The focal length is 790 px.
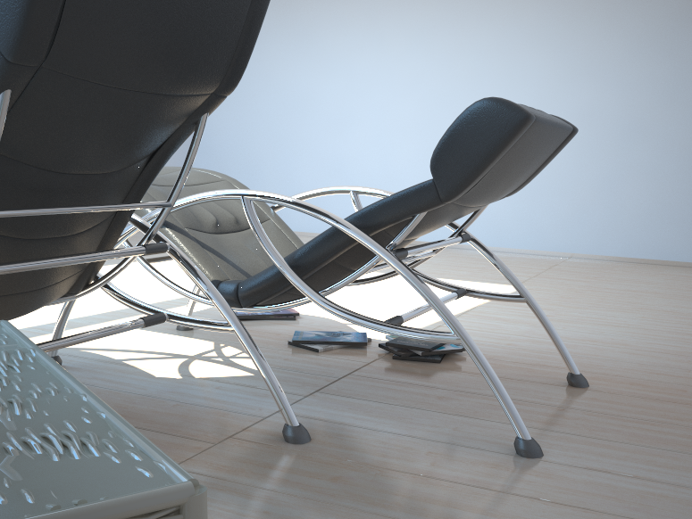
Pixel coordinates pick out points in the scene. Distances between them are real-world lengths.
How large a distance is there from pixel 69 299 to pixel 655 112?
5.36 m

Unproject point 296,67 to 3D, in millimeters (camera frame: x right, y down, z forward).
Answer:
(-476, -1876, 7771)

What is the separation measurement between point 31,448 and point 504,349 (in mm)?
2776

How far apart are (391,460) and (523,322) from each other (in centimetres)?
201

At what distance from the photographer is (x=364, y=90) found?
7475mm

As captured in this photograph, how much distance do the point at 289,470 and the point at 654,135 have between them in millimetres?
5372

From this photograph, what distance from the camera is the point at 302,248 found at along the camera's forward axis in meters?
2.42

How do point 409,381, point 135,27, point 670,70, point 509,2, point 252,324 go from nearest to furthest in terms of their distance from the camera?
point 135,27
point 409,381
point 252,324
point 670,70
point 509,2

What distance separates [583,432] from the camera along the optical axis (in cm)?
230

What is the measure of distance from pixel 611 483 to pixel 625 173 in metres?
5.04

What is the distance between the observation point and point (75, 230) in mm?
2047

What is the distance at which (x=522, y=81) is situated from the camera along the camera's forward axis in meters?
6.81

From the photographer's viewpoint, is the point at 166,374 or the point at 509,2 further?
the point at 509,2

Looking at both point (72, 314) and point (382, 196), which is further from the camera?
point (72, 314)

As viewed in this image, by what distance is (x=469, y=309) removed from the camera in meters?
4.20

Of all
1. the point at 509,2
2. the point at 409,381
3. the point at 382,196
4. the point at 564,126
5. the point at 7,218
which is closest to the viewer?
the point at 7,218

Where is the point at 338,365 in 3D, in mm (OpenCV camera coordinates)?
(-26, 400, 2994)

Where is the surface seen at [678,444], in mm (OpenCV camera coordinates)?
(947, 529, 2211)

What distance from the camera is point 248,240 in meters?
2.96

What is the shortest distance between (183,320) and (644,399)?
1.54m

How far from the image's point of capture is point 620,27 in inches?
253

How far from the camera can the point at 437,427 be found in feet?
7.59

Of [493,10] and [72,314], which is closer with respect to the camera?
[72,314]
